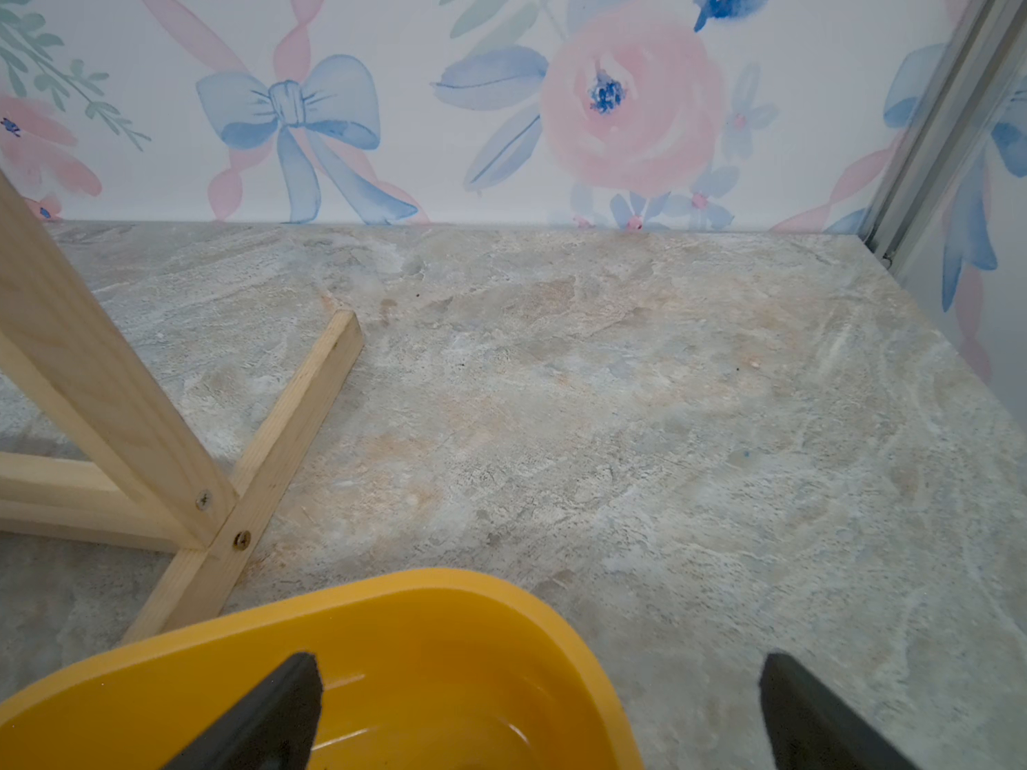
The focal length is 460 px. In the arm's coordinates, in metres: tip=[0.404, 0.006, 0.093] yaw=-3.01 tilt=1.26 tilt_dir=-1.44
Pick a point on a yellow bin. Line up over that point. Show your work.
Yellow bin: pixel (472, 708)
Where the gripper would land: (547, 755)
Offset right in the image ≈ -0.025 m
Offset up in the image ≈ 0.013 m
Image right, in the arm's axes = (cos(yaw), sin(yaw)) = (cos(-3.01), sin(-3.01)) = (-0.991, -0.131)
Image up, in the arm's axes = (-sin(yaw), cos(yaw)) = (0.131, -0.991)
Move = offset right × image right + offset up × image up = -0.025 × (-0.991, -0.131) + 0.013 × (0.131, -0.991) = (0.026, -0.010) m
Target = tip + move = (0.404, 0.006) + (0.026, -0.010) = (0.430, -0.004) m
Length of the move = √(0.026² + (-0.010)²) = 0.028 m
Lined up before moving (within 0.02 m)? 0.028 ≥ 0.02, so no
